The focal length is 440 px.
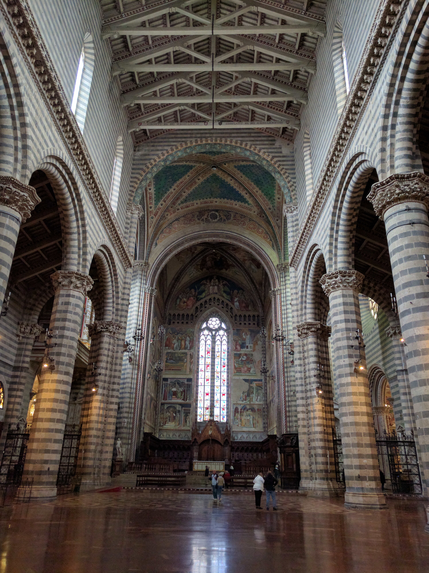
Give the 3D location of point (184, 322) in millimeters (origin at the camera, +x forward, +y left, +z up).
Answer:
(40031, 2726, -3299)

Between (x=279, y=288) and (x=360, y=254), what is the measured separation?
9.70 meters

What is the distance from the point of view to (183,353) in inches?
1538

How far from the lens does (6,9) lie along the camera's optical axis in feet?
32.6

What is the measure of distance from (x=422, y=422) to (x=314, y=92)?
50.6 ft

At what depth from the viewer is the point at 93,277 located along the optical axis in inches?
878

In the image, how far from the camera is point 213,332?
40188mm

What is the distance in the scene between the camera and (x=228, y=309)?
40.5 meters

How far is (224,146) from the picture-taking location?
24.7 meters

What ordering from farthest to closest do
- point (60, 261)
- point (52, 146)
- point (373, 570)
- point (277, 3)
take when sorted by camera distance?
point (60, 261), point (277, 3), point (52, 146), point (373, 570)

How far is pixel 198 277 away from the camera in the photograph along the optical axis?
1594 inches

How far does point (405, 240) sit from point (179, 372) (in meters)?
30.5

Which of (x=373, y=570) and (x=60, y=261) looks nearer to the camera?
(x=373, y=570)

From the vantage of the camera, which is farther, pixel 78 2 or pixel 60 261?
pixel 60 261

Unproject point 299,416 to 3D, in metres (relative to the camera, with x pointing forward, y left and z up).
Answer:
(18.98, -3.67, -5.62)

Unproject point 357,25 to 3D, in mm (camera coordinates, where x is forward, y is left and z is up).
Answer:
(13555, -4387, 8013)

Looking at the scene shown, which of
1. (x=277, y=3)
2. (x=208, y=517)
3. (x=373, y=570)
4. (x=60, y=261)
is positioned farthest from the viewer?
(x=60, y=261)

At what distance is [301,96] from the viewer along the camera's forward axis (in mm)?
20609

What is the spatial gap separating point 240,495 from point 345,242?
11.9 meters

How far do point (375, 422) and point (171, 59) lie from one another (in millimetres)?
23043

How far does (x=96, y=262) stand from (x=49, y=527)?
12660mm

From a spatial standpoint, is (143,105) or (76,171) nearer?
(76,171)

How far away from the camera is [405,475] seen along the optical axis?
61.6ft
